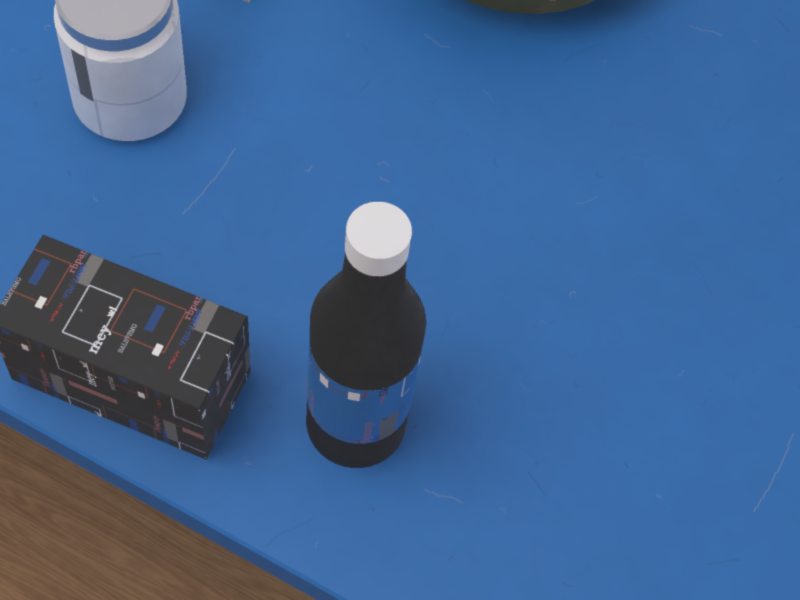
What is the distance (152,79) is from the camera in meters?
0.894

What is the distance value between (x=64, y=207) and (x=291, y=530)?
258mm

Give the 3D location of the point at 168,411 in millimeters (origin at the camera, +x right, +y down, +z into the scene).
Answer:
(-128, 62, 808)

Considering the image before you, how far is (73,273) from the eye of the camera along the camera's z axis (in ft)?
2.679

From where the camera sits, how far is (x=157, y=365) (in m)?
0.795

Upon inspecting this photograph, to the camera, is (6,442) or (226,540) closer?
(226,540)

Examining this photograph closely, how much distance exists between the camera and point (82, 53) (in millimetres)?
867

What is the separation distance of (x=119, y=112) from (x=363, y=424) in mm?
269

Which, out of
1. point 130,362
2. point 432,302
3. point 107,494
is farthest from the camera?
point 107,494

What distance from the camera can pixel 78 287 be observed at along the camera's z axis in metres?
0.813

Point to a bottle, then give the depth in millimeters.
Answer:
[365,343], 722 millimeters

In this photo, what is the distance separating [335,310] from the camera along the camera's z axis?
2.361ft

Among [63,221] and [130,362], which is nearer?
[130,362]

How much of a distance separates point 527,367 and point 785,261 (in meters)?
0.190

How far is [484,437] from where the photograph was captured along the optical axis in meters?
0.874

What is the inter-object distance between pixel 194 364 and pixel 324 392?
0.247 ft

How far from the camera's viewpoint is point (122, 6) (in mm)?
862

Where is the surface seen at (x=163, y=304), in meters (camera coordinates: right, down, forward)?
(-0.132, 0.003, 0.812)
